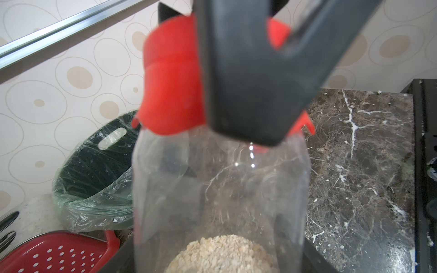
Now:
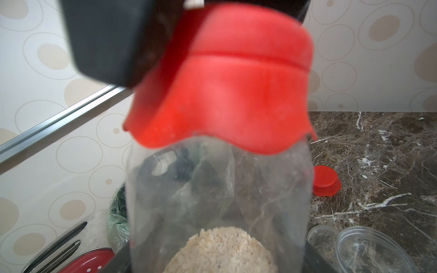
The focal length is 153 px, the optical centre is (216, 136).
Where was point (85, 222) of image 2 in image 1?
[16, 211]
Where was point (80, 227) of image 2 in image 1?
[10, 218]
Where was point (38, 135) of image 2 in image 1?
out of view
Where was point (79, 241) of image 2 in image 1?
[13, 232]
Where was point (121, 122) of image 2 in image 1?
[45, 92]
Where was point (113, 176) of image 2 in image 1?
[45, 158]
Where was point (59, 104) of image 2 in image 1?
out of view
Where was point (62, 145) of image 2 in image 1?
out of view
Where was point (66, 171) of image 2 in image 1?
out of view
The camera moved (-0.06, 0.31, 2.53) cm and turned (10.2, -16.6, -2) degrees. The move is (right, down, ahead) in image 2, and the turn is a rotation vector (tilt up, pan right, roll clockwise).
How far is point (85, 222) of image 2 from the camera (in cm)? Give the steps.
In image 1: (16, 211)
Lens distortion: small, but non-square pixels can throw off triangulation
Estimated depth ≈ 38.7 cm
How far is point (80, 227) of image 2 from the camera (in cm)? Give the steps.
In image 1: (10, 218)
Lens distortion: small, but non-square pixels can throw off triangulation
Estimated depth ≈ 37.8 cm
